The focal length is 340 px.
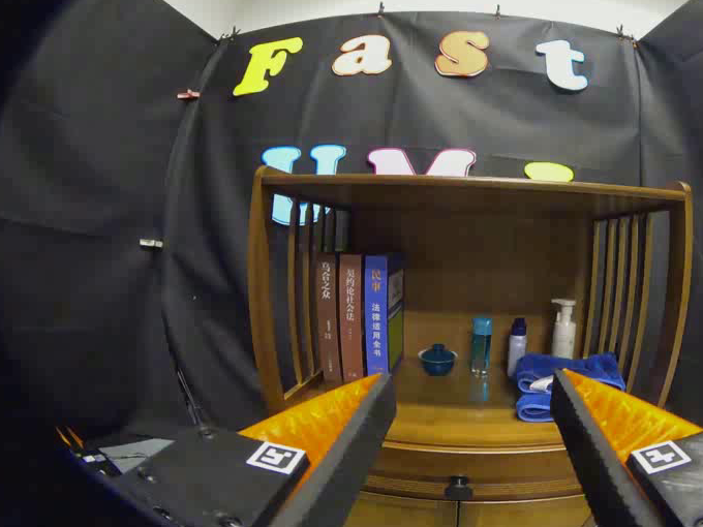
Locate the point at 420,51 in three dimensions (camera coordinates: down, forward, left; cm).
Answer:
(-98.3, 110.7, -19.4)

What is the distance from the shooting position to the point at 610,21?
879 mm

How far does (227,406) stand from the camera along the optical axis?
4.251 feet

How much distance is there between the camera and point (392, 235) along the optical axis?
0.731 meters

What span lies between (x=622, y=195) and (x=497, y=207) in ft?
0.758

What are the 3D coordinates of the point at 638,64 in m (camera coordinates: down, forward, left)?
(-1.008, 0.803, -1.122)

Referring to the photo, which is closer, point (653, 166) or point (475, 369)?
point (475, 369)

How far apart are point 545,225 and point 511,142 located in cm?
53.1

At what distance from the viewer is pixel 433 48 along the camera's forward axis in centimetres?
109.4

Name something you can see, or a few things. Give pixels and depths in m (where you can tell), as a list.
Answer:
- shut drawer (467, 473): 0.352 m
- countertop (467, 422): 0.428 m
- towel (545, 377)

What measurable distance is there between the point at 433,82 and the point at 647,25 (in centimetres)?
134.6

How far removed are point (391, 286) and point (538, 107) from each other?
3.142ft

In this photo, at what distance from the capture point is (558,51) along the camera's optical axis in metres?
0.940

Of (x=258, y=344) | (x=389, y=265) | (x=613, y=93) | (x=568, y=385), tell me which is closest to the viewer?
(x=568, y=385)

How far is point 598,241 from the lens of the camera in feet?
1.801

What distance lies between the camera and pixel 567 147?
90.8 cm

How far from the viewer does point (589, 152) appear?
34.70 inches

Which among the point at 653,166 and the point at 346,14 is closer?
the point at 653,166
